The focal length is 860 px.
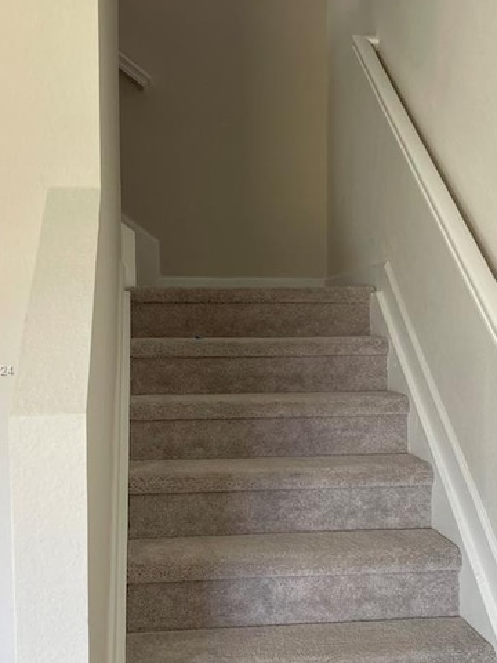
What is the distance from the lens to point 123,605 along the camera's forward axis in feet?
6.95

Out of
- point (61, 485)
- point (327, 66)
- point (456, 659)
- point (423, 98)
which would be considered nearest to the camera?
point (61, 485)

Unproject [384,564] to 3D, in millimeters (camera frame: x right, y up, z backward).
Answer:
(364, -623, -2254)

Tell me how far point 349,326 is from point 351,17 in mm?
1512

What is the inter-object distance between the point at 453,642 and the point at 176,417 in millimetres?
1050

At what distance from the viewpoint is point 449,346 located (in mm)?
2451

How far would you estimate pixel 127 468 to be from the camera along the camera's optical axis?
243 cm

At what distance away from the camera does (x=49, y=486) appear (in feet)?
4.90

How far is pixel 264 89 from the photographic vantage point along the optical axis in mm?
4528

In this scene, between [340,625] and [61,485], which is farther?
[340,625]

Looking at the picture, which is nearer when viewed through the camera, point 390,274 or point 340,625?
point 340,625

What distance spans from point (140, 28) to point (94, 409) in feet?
10.6

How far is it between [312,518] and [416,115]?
4.53 ft

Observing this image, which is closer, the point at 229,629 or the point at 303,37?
the point at 229,629

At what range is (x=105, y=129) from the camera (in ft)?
7.47

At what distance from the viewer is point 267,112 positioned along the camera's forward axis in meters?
4.53

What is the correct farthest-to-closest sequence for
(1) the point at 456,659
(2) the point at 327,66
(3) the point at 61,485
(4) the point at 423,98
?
(2) the point at 327,66 → (4) the point at 423,98 → (1) the point at 456,659 → (3) the point at 61,485

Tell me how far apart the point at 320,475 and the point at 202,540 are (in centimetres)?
39

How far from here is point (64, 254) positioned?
6.29ft

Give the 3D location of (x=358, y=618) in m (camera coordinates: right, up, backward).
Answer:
(0.30, -0.77, -2.27)

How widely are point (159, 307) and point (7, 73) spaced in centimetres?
122

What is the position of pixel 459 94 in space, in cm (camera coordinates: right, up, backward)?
(61, 68, -249)

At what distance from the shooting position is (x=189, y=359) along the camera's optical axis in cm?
290
